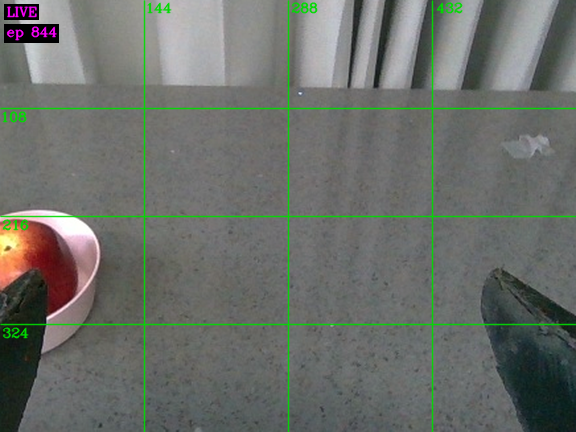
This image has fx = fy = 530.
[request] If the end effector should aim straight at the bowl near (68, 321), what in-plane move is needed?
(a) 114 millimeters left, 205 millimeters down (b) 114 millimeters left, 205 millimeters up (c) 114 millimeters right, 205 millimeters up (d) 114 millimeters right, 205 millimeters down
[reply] a
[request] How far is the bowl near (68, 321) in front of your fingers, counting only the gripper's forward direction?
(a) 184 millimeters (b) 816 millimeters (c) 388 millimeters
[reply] a
